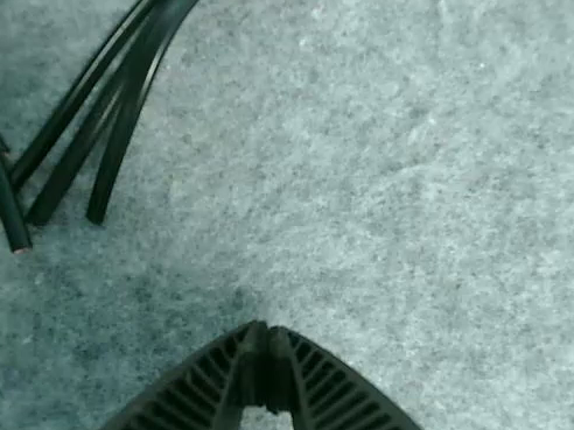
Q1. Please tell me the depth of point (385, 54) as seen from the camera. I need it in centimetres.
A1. 15

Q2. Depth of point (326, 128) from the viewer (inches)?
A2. 6

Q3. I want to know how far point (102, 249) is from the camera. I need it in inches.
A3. 6

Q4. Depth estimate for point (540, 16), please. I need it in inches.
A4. 6

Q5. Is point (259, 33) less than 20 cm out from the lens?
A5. Yes.

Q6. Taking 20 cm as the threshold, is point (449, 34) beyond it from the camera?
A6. No.

